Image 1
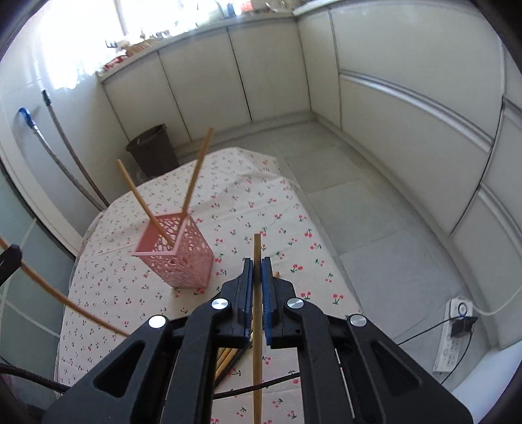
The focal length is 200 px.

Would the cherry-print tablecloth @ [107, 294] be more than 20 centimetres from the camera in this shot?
yes
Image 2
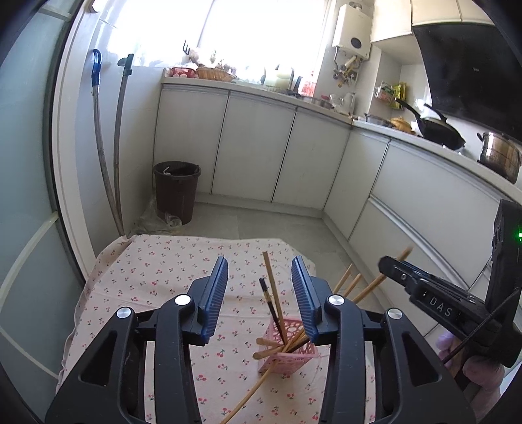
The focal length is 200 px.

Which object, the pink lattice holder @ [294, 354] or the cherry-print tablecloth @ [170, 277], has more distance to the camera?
the cherry-print tablecloth
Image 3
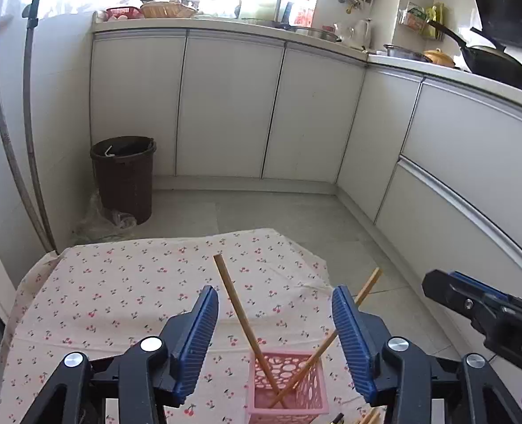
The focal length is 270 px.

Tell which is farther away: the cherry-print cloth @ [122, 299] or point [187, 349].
the cherry-print cloth @ [122, 299]
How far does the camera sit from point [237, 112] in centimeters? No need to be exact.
111 centimetres
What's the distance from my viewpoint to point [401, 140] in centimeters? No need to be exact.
92 centimetres
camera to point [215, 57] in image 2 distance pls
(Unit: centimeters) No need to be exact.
128 centimetres
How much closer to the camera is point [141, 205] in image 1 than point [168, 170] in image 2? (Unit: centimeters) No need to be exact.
74 centimetres
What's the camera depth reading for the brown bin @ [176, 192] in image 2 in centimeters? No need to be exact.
92 centimetres
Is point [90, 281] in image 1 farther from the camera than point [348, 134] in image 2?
no
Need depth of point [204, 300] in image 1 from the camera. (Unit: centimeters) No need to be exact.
27 centimetres
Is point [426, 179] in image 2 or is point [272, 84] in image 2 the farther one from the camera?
point [272, 84] in image 2
